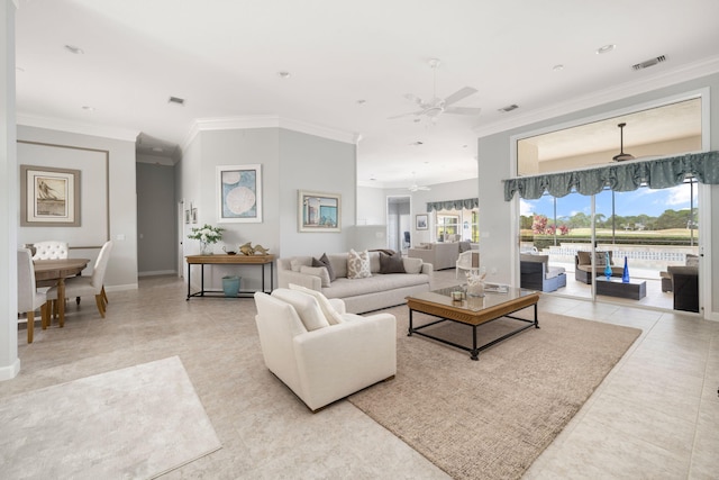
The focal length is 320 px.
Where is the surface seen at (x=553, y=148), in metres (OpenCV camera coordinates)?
(3.54, -1.66, 5.77)

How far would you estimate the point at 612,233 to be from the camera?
4.78 m

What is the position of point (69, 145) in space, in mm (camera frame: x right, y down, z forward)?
(-5172, -1681, 5625)

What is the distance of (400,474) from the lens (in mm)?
1472

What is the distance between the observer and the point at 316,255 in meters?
5.94

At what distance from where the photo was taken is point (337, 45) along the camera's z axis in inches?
132

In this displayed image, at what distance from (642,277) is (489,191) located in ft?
8.52

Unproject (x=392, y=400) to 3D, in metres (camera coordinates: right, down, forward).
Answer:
(0.22, 1.07, 2.11)

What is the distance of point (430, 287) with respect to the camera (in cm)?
525

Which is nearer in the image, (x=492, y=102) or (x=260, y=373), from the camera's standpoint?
(x=260, y=373)

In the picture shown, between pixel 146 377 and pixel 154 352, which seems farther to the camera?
pixel 154 352

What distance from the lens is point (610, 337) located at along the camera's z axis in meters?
3.26

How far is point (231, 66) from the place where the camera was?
12.4 ft

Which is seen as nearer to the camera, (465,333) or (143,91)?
(465,333)

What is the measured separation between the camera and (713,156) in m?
3.70

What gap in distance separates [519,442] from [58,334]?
4594mm

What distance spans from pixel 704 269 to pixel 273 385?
5.14m

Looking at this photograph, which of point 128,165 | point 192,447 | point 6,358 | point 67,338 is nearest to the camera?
point 192,447

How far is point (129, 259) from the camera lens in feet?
20.3

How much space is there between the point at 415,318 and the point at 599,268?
3.29m

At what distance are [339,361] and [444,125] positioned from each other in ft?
17.1

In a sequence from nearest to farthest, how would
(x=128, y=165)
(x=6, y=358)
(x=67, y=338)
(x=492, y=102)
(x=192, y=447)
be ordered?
(x=192, y=447), (x=6, y=358), (x=67, y=338), (x=492, y=102), (x=128, y=165)

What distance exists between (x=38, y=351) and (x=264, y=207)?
3.32 meters
